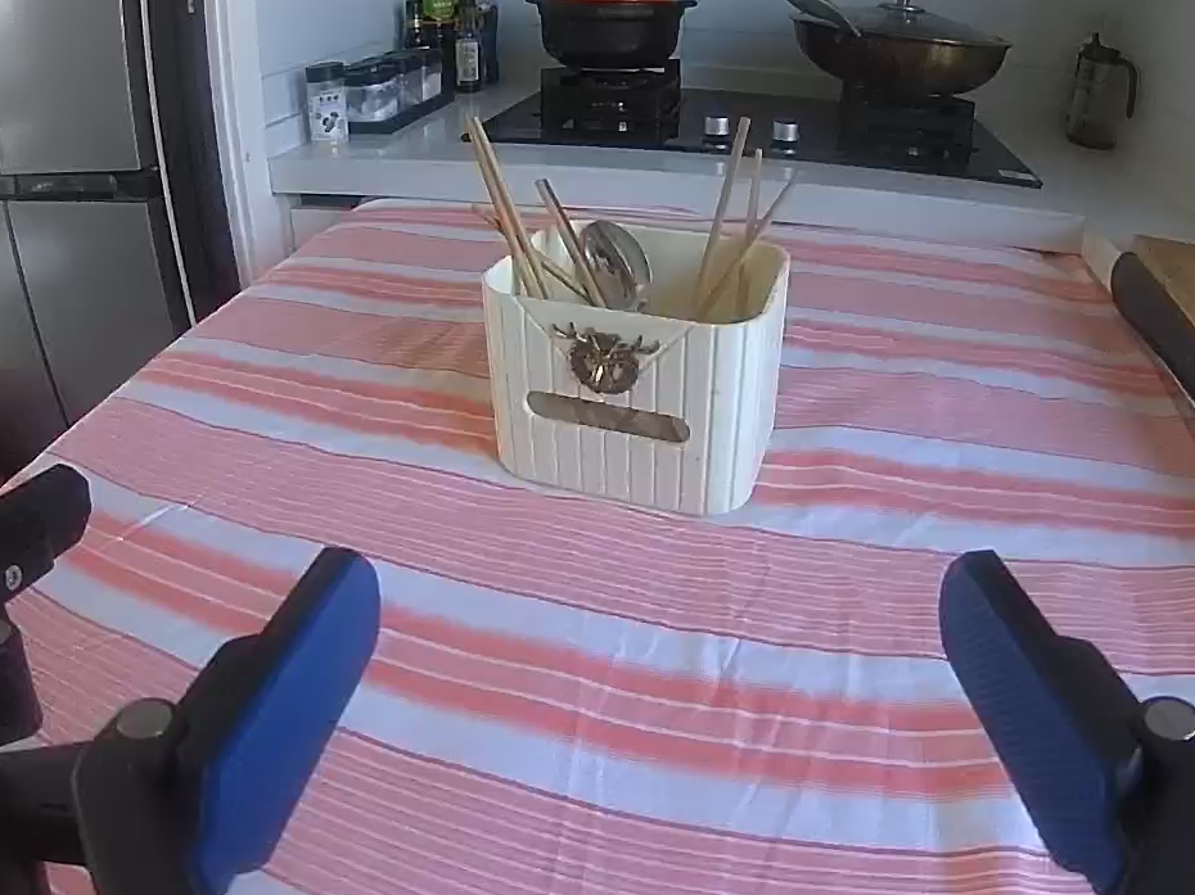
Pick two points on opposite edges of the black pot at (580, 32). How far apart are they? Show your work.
Actual span: about 20.0 cm
Edge pixels: (540, 32), (678, 35)
Span in the image = sqrt((678 - 540)^2 + (35 - 32)^2) = 138 px
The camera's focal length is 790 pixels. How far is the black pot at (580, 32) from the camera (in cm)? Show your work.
Depth = focal length * actual span / span in the image = 790 * 20.0 / 138 = 114.5 cm
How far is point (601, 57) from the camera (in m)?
1.08
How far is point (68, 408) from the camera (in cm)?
118.6
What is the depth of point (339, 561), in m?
0.11
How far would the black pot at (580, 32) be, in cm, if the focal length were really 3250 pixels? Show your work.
Depth = focal length * actual span / span in the image = 3250 * 20.0 / 138 = 471.0 cm
